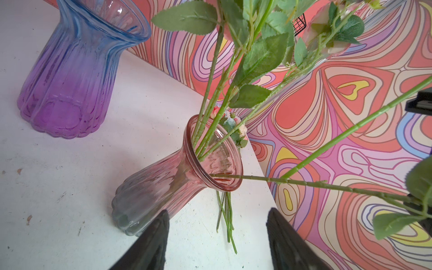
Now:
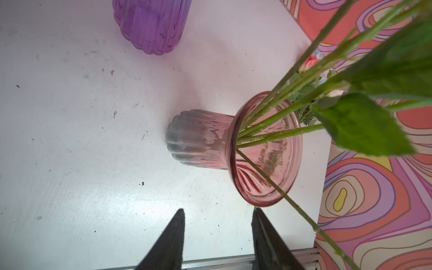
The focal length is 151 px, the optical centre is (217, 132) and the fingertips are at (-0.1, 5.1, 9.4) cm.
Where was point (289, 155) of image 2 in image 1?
[231, 155]
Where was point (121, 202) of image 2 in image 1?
out of view
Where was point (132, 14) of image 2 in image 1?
[48, 109]
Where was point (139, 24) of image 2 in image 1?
[56, 116]
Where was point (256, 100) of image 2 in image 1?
[192, 122]
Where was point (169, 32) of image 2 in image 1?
[93, 114]
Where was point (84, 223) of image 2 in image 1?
out of view
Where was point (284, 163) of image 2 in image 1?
[231, 163]
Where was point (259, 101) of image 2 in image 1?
[195, 123]
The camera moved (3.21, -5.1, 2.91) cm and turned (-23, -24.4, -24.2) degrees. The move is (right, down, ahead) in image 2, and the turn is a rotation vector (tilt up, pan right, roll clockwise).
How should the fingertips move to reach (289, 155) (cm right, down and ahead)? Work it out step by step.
Match in image 1: (231, 155)
Lens distortion: small
With the camera's turn undone = (231, 155) rotated by (23, 24.4, 24.2) degrees = (303, 113)
Shift in y = 113 − 155 = -42 px
Pixels from centre = 113 − 132 = -19 px
Depth = (focal length × move down − pixels from centre × move ahead) ÷ shift = (151 × (-5.1) − (-19) × 2.91) ÷ (-42) = (-770.1 − (-55.29)) ÷ (-42) = -714.81 ÷ (-42) = 17.0 cm
Right of the camera ≈ 8.1 cm
Down from the camera ≈ 2.4 cm
From the fingertips = (right, down, depth) − fingertips = (8.1, 2.4, 17.0) − (-0.1, 5.1, 9.4) = (8.2, -2.7, 7.6) cm
Would the fingertips close on that exact spot? no
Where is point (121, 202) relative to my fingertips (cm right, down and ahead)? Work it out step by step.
Match in image 1: out of view, so can't triangulate
Depth by eye ≈ 26.2 cm
Right of the camera ≈ -16.7 cm
Down from the camera ≈ 11.4 cm
From the fingertips = (right, down, depth) − fingertips = (-16.7, 11.4, 26.2) − (-0.1, 5.1, 9.4) = (-16.6, 6.3, 16.8) cm
Would the fingertips close on that exact spot? no
